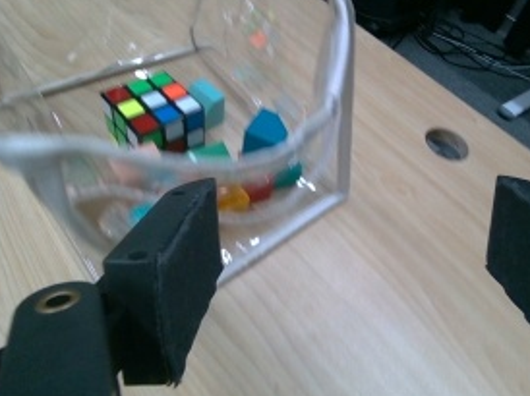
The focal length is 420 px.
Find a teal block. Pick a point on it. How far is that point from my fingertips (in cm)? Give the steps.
Where the fingertips would meet: pixel (352, 198), depth ~ 11.2 cm
Teal block: pixel (265, 132), depth ~ 31.5 cm
Forward = object depth - fingertip depth = 31.5 - 11.2 = 20.3 cm
Right of the fingertips ~ -4.8 cm
Down from the fingertips ~ -3.8 cm
Straight-line distance = sqrt(forward**2 + right**2 + down**2) = sqrt(20.3**2 + (-4.8)**2 + (-3.8)**2) = 21.2 cm
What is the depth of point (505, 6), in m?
2.07
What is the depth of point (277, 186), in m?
0.36
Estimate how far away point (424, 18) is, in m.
1.86
